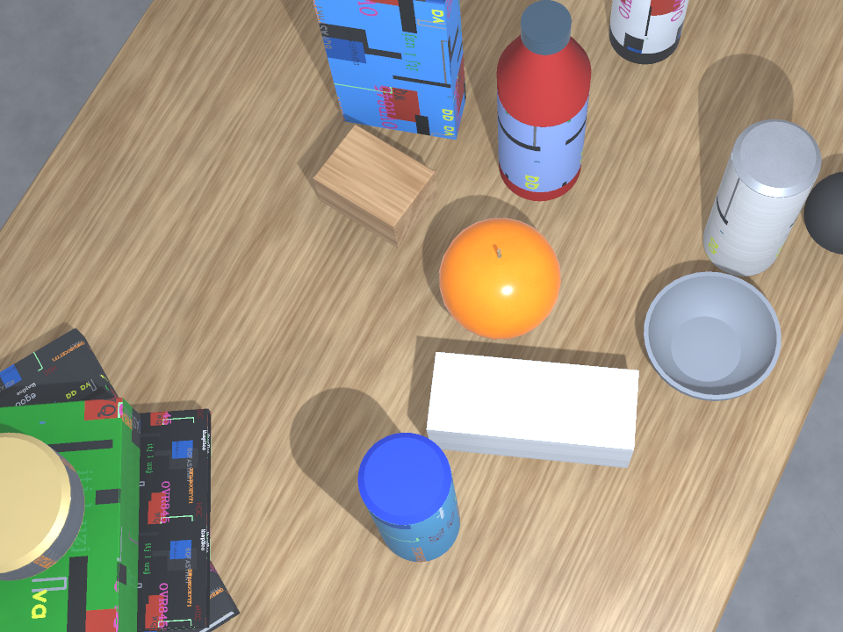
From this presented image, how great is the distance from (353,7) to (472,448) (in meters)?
0.295

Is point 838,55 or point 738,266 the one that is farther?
point 838,55

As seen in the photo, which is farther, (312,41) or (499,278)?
(312,41)

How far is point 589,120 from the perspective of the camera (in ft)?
3.046

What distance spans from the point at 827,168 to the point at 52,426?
1.845 feet

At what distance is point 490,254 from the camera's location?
2.674 ft

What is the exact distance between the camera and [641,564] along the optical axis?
81.4cm

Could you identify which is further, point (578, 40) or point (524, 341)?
point (578, 40)

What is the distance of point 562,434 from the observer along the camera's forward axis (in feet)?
2.617

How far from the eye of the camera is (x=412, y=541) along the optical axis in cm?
74.9

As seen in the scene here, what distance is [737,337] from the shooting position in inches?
33.80

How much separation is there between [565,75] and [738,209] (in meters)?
0.138

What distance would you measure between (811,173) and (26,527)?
51.0cm

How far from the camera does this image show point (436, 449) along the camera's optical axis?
71.4 centimetres

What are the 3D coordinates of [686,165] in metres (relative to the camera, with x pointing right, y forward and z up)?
(0.191, 0.910, 0.109)

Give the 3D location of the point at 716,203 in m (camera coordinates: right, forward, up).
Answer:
(0.193, 0.828, 0.074)

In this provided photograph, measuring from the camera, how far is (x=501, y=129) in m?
0.845

